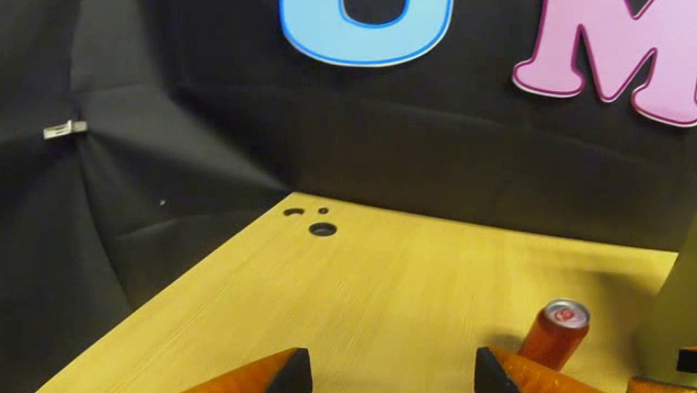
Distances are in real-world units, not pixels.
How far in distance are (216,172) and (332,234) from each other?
0.994 ft

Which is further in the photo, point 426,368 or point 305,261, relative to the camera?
point 305,261

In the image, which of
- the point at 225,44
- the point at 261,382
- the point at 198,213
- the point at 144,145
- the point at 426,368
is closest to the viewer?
the point at 261,382

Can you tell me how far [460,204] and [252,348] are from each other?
465 millimetres

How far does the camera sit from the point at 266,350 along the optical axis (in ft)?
1.247

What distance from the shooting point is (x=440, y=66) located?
507mm

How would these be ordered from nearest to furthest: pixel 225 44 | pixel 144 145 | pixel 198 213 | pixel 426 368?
1. pixel 426 368
2. pixel 225 44
3. pixel 144 145
4. pixel 198 213

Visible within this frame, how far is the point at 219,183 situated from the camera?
0.745 metres

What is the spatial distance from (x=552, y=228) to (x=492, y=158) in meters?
0.214

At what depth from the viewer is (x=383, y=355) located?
0.382m

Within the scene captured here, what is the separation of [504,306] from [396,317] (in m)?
0.167

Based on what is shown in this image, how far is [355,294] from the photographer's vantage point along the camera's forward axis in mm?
495

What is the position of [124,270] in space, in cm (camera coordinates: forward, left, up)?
(68.5, 52.9, -19.0)

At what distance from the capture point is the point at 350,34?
508 millimetres

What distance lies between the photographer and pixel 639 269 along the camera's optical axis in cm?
51.7

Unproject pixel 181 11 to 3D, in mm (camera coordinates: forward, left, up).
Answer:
(553, 345, 411)

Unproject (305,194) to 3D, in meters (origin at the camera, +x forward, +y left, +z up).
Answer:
(0.772, 0.096, 0.004)

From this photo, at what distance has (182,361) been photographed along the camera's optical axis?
0.344 meters

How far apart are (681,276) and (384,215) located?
1.874 feet

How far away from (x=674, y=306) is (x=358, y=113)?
0.588m

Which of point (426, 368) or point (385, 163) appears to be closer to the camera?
point (426, 368)

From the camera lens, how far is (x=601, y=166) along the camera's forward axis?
498mm

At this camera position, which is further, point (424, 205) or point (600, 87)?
point (424, 205)
